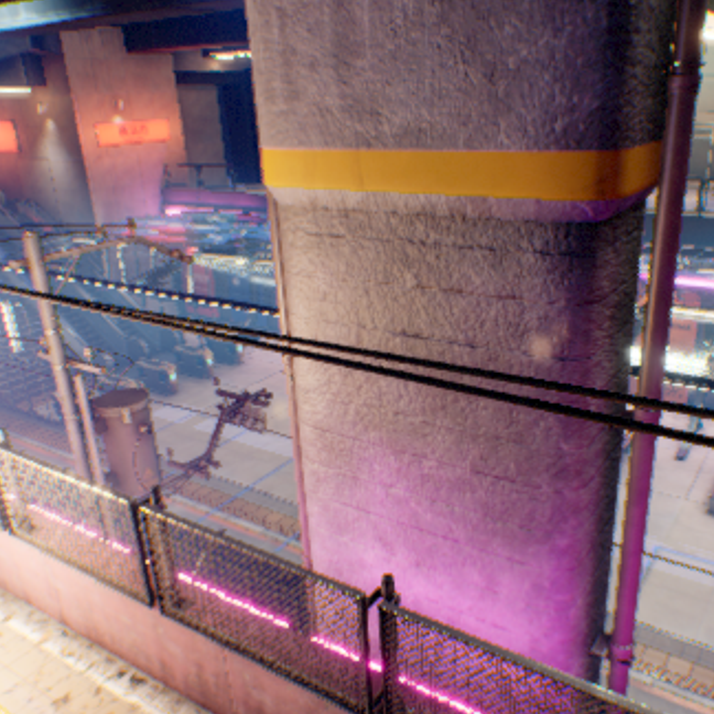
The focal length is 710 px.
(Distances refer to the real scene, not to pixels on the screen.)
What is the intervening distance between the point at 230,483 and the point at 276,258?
17.0 meters

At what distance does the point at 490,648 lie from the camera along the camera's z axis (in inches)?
170

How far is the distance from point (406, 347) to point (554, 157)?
2041 mm

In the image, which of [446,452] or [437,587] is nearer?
[446,452]

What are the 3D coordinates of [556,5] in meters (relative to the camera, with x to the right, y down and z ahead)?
(1.29, -2.23, 4.52)

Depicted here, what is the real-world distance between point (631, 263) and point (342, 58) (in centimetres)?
283

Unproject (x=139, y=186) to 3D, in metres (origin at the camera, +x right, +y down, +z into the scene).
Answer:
(-11.41, -9.00, 38.58)

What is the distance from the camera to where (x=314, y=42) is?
5669 millimetres

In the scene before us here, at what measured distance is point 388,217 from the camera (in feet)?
19.1

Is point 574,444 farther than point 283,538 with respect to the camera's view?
No

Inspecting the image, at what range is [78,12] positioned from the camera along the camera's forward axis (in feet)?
70.4

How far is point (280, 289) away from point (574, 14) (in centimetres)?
386

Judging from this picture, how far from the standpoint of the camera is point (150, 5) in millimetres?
19672

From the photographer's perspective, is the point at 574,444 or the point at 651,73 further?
the point at 574,444

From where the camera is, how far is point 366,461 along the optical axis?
6828mm

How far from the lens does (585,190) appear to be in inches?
189

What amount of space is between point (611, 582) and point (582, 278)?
1439 cm

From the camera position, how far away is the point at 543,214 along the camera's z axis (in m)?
5.02

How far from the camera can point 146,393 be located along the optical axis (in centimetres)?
1171

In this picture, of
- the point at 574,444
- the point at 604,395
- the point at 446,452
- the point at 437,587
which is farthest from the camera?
the point at 437,587

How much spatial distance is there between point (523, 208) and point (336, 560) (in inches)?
172

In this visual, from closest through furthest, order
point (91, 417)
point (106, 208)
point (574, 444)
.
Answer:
point (574, 444), point (91, 417), point (106, 208)

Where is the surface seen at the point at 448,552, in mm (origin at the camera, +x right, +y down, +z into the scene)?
(884, 1856, 6566)
